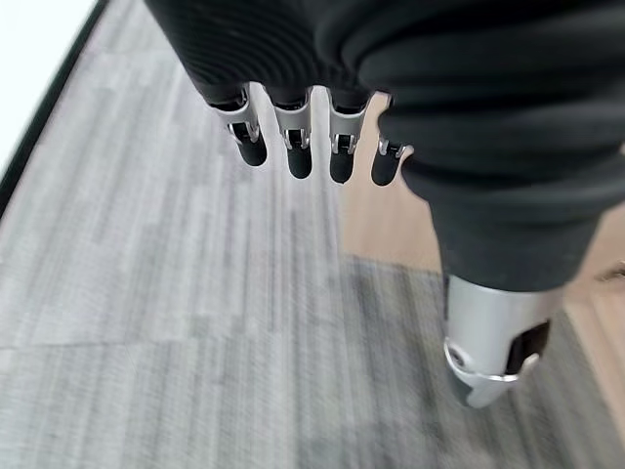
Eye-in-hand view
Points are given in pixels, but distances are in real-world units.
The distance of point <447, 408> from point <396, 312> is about 16.6 cm.
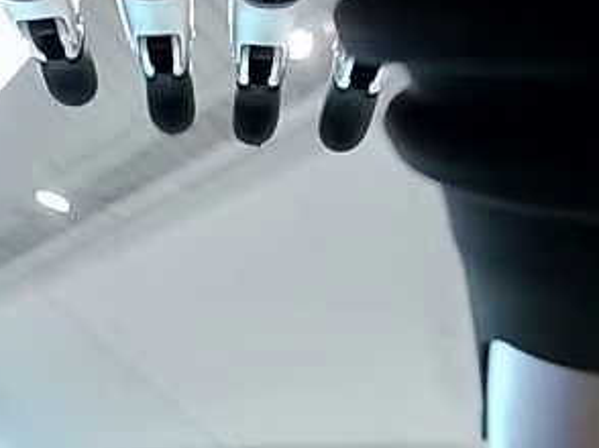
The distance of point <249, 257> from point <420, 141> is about 227.7 cm.
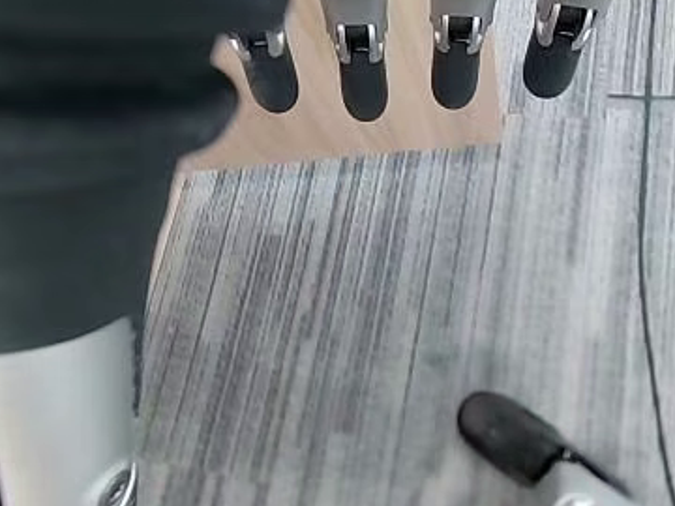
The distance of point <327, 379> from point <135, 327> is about 60.1 cm.
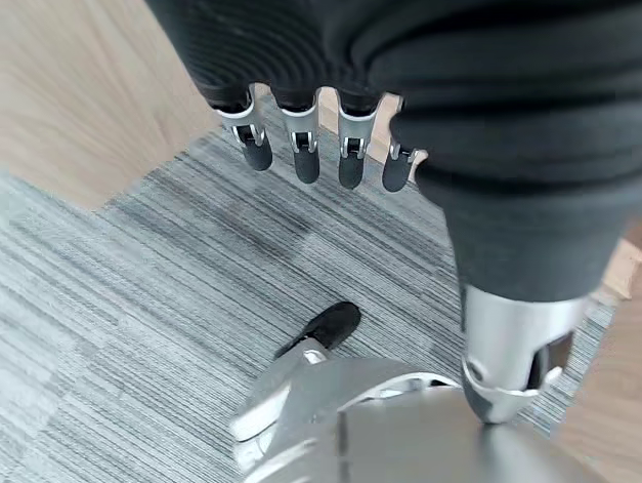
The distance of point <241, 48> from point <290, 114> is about 7.5 cm.
